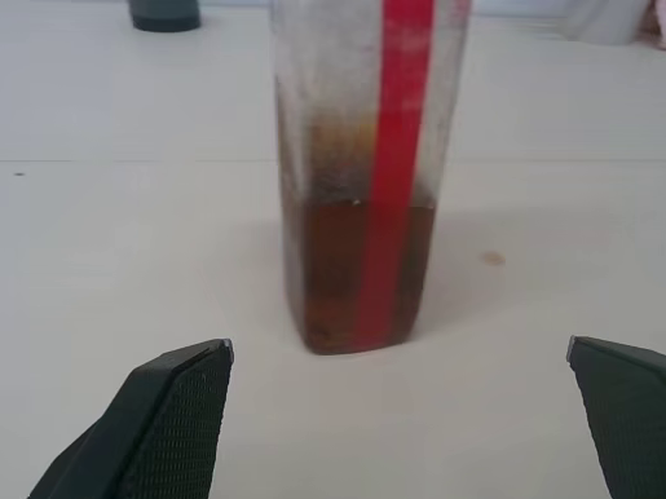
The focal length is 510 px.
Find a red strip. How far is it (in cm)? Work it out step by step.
Location: (379, 268)
Edges: (373, 172), (413, 176)
Size in pixels = √((413 − 373)² + (176 − 172)²) = 40 px
Real size ≈ 1.2 cm
Depth = focal length × real size / size in pixels = 510 × 1.2 / 40 = 15.3 cm
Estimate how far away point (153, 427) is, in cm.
6.7
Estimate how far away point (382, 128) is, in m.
0.135
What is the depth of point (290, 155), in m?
0.147
